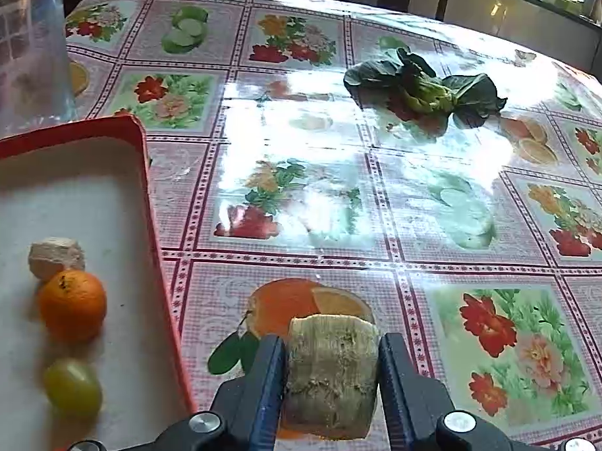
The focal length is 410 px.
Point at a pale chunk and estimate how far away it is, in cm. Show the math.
Position in the image: (334, 351)
Endpoints: (286, 373), (376, 380)
Size in pixels = sqrt((376 - 286)^2 + (380 - 373)^2) = 90 px
Real size ≈ 2.5 cm
Depth = focal length * real size / size in pixels = 410 * 2.5 / 90 = 11.4 cm
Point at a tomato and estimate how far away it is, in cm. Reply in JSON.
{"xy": [70, 384], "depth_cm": 13.4}
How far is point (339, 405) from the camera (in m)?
0.102
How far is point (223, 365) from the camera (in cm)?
18.0
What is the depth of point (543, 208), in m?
0.318
